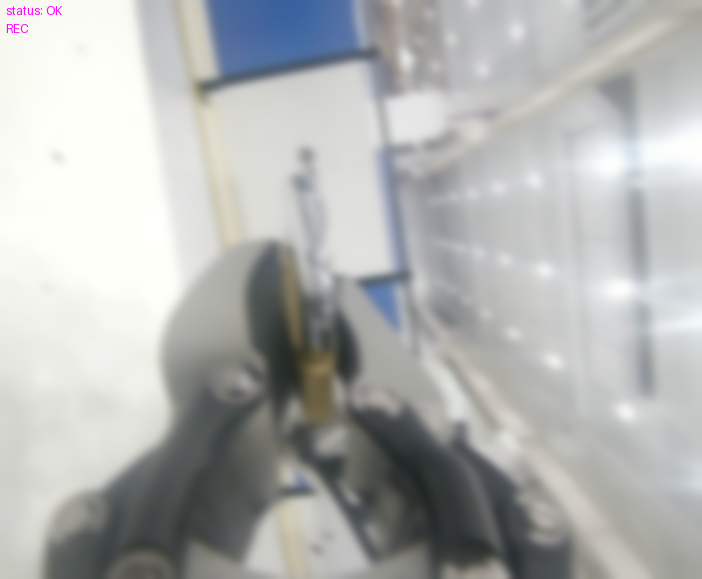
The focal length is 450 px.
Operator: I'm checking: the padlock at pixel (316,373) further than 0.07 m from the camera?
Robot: yes
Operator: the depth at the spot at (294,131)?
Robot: about 2.86 m
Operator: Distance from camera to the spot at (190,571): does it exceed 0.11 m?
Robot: no
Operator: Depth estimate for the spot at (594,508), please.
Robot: about 5.43 m
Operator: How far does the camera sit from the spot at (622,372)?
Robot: about 4.92 m
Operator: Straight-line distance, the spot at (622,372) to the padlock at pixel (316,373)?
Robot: about 5.70 m
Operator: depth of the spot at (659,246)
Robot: about 4.29 m
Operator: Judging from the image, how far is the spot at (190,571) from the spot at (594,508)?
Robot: about 6.64 m
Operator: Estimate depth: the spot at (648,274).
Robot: about 4.44 m
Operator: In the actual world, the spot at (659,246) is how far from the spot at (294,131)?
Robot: about 3.59 m
